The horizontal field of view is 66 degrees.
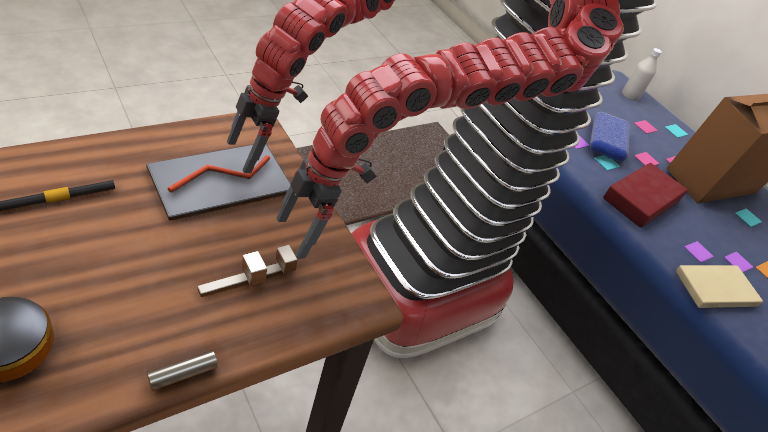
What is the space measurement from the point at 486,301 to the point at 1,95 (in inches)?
82.53

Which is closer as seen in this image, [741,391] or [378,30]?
[741,391]

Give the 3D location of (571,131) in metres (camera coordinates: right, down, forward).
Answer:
(0.499, -0.225, 1.584)

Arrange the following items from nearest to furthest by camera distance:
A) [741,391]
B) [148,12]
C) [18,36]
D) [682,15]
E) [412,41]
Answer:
[741,391] → [682,15] → [18,36] → [148,12] → [412,41]

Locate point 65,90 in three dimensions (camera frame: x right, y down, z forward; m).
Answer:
(-1.351, -0.532, 2.523)

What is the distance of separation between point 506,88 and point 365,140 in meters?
0.246

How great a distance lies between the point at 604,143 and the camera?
2125 mm

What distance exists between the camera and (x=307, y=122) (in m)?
2.721

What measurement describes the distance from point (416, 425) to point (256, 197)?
0.969 meters

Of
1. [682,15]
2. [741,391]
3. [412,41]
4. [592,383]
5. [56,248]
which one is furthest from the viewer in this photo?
[412,41]

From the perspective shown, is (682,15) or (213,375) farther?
(682,15)

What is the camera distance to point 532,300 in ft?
7.416

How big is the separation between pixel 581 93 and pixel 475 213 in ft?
1.481

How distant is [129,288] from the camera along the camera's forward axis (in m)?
1.020

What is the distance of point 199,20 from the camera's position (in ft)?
10.249

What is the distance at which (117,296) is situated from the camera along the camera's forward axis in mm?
1004

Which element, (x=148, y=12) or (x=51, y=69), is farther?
(x=148, y=12)

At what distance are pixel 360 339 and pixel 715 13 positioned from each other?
2184mm

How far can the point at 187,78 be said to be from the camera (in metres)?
2.759

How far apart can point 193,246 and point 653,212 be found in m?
1.455

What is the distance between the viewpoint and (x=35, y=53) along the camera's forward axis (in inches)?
104.37

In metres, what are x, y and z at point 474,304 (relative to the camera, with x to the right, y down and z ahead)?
(0.291, 0.285, 1.913)

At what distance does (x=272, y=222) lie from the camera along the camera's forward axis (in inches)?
46.98
